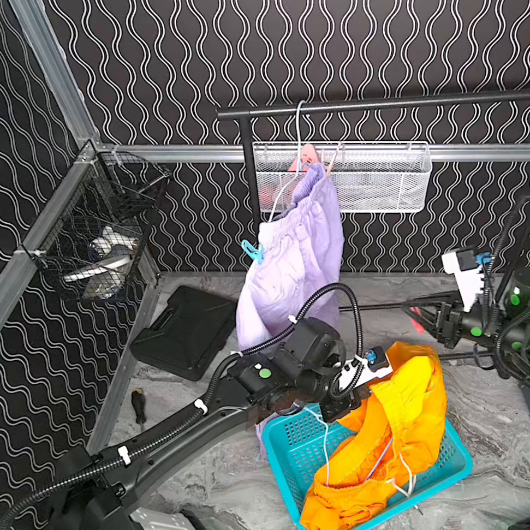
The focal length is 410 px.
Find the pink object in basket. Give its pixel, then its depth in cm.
(309, 155), 90.1 cm
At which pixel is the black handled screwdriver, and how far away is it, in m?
(138, 398), 0.959 m
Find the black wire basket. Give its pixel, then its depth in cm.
(93, 248), 85.8 cm
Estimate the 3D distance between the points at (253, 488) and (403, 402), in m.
0.375
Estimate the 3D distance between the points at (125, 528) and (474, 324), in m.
0.504
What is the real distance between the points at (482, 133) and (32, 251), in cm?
96.3
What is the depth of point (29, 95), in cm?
76.2
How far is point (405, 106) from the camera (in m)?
0.616
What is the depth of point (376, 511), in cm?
74.3
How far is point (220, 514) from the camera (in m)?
0.818
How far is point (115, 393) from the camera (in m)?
1.031
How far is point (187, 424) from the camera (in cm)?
47.3
